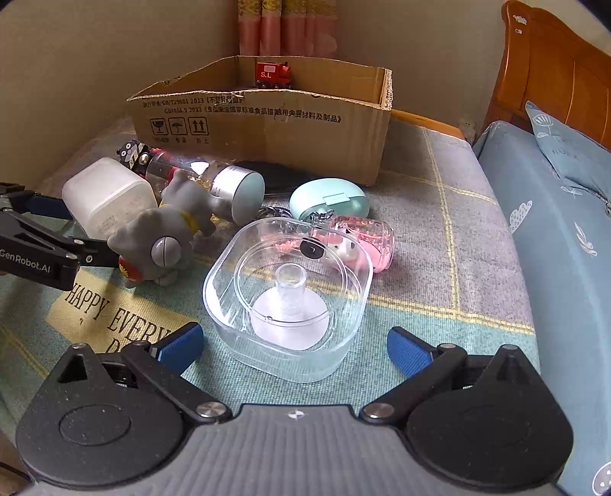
Prompt: how far the mint case at pixel 328,200 from the pink keychain at pixel 363,242
[centimetres] Number only.
Response: 4.8

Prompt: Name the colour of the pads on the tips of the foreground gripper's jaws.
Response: The pads on the jaw tips are blue.

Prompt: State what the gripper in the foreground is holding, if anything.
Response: The gripper in the foreground isn't holding anything; its jaws are open, with a clear plastic container lying beyond them.

Prompt: Tell me the distance from the camera to the surface at 379,43. [centimetres] Number only.
Response: 94.3

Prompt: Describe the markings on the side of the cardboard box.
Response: The side of the cardboard box has dark printed text and a row of square handling symbols.

